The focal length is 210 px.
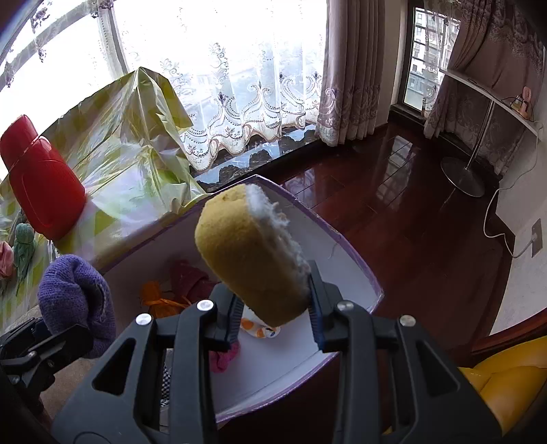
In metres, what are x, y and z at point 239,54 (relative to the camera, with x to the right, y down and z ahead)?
(-0.155, -0.675, 0.699)

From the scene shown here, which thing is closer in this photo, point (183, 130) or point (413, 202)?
point (183, 130)

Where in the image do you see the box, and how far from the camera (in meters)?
(363, 269), 0.210 meters

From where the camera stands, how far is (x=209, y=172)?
1120mm

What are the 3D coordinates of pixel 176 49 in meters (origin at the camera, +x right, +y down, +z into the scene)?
(-0.376, -0.621, 0.550)

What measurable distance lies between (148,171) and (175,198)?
0.347 ft

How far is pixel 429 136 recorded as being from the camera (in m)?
1.23

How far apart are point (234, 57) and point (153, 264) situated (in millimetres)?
847

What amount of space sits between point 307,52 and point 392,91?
724mm

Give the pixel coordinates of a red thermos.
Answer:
(41, 181)

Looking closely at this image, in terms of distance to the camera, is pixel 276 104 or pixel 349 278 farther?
pixel 276 104

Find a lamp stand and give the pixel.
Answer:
[461, 174]

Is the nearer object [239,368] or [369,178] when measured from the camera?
[239,368]

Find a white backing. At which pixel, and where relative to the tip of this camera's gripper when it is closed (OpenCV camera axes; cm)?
(272, 223), offset (-0.2, -3.2, -4.9)

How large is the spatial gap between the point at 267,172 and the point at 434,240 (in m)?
0.97

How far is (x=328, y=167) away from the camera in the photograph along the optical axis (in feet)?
3.88

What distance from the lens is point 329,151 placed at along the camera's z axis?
4.208 ft

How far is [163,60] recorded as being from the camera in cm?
55.3

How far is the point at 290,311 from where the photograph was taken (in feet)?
0.28

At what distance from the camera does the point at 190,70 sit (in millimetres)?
648

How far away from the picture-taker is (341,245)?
0.769ft
